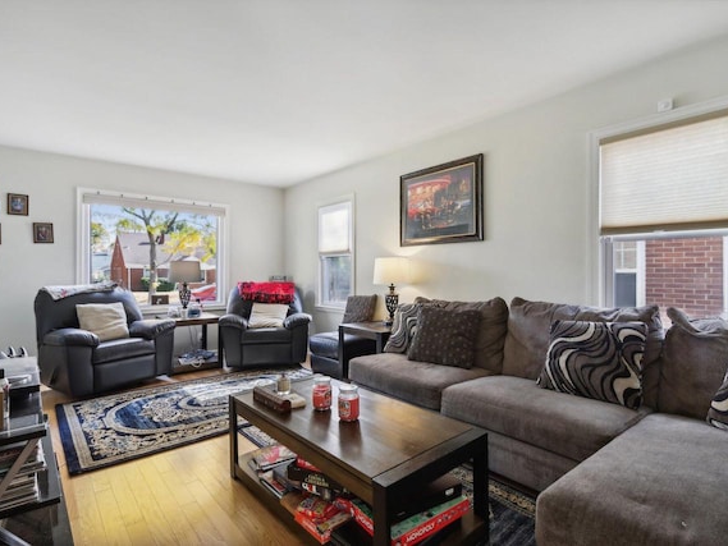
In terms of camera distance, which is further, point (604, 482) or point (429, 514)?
point (429, 514)

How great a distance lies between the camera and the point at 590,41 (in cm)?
220

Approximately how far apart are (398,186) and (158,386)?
9.89 ft

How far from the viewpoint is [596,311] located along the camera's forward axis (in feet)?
7.64

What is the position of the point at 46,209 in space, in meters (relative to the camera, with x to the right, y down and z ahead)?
(-3.28, -0.66, 4.04)

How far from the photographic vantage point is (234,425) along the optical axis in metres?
2.09

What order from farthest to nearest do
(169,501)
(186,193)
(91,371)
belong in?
(186,193)
(91,371)
(169,501)

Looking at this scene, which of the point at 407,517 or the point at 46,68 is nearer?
the point at 407,517

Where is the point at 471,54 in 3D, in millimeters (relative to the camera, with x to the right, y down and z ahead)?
(629, -1282, 2318)

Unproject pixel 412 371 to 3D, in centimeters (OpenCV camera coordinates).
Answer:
(32, 65, 261)

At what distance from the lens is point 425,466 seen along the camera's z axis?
1323 millimetres

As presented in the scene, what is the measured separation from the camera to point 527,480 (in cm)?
188

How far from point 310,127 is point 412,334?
1.98m

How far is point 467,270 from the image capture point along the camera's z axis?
135 inches

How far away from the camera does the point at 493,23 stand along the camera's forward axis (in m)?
2.04

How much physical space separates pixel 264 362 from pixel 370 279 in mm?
1463

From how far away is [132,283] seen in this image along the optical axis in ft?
15.4

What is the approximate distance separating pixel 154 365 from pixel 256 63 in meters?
2.83

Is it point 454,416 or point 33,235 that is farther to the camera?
point 33,235

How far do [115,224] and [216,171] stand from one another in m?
1.31

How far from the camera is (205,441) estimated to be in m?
2.52

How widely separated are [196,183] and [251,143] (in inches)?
61.6

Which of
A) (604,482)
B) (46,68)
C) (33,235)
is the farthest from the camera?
(33,235)
